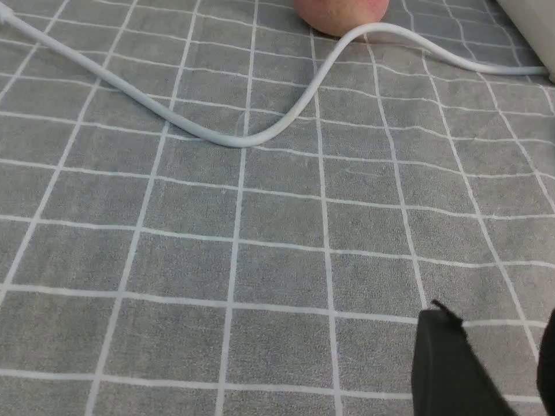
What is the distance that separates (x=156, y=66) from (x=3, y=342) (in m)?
0.214

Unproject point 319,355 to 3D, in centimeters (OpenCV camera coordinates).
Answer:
(1.8, 6.3, 22.1)

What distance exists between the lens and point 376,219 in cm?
29.3

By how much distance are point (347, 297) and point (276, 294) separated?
0.035 m

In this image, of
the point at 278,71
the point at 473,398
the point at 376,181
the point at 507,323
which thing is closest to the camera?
the point at 473,398

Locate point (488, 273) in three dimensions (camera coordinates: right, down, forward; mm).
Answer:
(116, 36, 283)

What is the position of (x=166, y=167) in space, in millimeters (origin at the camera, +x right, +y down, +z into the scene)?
(-59, -22, 282)

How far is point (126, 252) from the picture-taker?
23.6 centimetres

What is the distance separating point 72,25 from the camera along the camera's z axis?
1.198 feet

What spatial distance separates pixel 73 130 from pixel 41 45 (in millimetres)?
89

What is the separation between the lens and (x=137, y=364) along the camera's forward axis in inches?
7.88

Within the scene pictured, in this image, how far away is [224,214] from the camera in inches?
10.53

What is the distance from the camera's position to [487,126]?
1.306 ft

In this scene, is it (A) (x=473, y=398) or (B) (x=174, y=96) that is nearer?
(A) (x=473, y=398)

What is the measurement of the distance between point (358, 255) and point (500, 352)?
0.081m

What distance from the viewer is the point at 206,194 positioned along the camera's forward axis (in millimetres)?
274

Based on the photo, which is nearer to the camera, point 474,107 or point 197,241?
point 197,241

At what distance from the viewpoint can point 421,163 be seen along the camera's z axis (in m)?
0.344

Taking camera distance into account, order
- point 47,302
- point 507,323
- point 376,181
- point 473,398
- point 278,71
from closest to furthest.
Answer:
point 473,398 < point 47,302 < point 507,323 < point 376,181 < point 278,71

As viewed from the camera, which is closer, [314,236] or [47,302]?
[47,302]

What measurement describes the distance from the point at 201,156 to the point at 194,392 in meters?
0.138

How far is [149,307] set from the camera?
219mm

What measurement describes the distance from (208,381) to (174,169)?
0.122 metres
